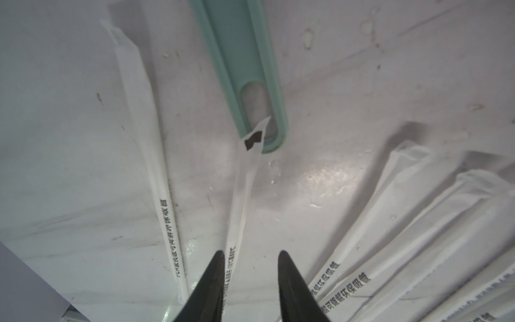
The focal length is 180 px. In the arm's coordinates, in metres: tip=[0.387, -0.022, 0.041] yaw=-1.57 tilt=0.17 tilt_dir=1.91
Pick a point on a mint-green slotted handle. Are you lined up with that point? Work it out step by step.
Mint-green slotted handle: at (250, 70)
Going straight down, the gripper lands at: (259, 224)
Offset right in the picture ≈ -0.003 m
Offset up in the picture ≈ 0.084 m
Picture right, in the arm's axes = (cos(yaw), sin(yaw)) = (cos(-1.57), sin(-1.57)) = (0.001, -1.000)
Picture up, in the arm's axes = (-sin(yaw), cos(yaw)) = (1.000, 0.001)
Move = offset right * picture right + offset up * picture up = -0.003 * (0.001, -1.000) + 0.084 * (1.000, 0.001) = (0.084, 0.003) m
New position = tip + move = (0.387, -0.022) + (0.084, 0.003) = (0.471, -0.019) m
Distance to move = sqrt(0.084^2 + 0.003^2) = 0.084 m
Lined up (within 0.02 m)? 0.084 >= 0.02, so no
